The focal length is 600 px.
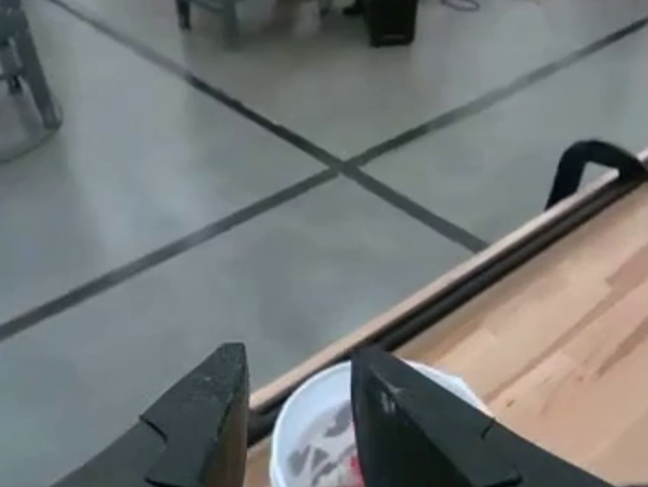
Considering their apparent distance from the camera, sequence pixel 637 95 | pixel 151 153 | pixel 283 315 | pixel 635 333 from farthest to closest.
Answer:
pixel 637 95, pixel 151 153, pixel 283 315, pixel 635 333

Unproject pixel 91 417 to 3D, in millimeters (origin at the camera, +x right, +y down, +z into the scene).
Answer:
(-630, 470, 1546)

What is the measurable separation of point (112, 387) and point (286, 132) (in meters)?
1.553

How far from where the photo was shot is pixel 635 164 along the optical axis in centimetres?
80.0

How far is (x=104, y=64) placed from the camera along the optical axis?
351.9 cm

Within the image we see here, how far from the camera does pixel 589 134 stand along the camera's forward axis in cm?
272.0

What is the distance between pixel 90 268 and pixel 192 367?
0.631m

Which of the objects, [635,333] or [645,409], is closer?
[645,409]

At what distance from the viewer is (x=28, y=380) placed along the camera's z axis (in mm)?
1650

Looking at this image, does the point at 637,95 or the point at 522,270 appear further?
the point at 637,95

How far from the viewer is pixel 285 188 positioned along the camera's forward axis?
2438mm

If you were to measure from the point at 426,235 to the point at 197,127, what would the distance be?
4.306 feet

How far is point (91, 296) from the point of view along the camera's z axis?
193.3cm

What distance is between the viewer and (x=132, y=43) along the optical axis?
3.769m

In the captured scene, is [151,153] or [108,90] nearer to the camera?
[151,153]

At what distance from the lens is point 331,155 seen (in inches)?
103.99

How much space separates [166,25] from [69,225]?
221.2 centimetres

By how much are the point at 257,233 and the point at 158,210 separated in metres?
0.436

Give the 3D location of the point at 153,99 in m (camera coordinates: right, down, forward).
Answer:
(-0.916, -0.767, 3.149)

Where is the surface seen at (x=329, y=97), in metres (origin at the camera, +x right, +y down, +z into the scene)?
(0.016, -0.734, 3.098)

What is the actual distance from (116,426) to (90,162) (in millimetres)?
1495

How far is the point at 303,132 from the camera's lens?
2805 mm

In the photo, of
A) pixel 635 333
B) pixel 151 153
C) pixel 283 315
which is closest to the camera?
pixel 635 333
